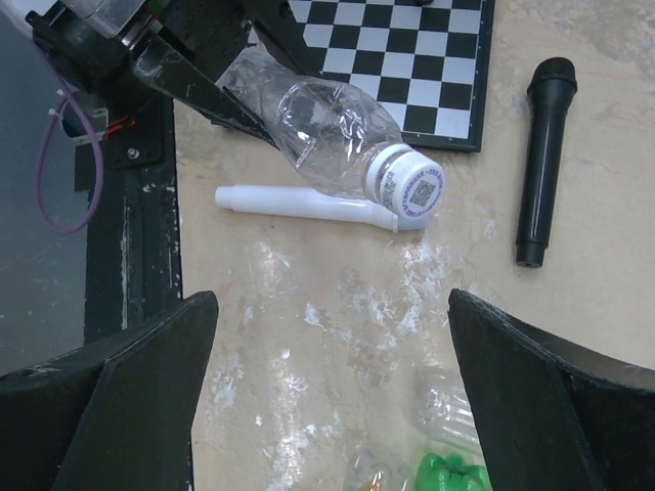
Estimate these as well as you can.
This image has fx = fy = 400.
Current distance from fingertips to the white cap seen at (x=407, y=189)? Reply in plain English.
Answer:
It measures 6.1 cm.
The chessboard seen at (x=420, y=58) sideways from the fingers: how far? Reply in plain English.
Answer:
10.1 cm right, approximately.
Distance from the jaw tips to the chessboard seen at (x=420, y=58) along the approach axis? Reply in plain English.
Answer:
Something like 39.8 cm.
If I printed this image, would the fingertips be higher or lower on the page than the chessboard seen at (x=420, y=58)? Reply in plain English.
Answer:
In the image, the fingertips appear lower than the chessboard seen at (x=420, y=58).
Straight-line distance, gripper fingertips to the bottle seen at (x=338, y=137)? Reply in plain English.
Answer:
9.2 cm away.
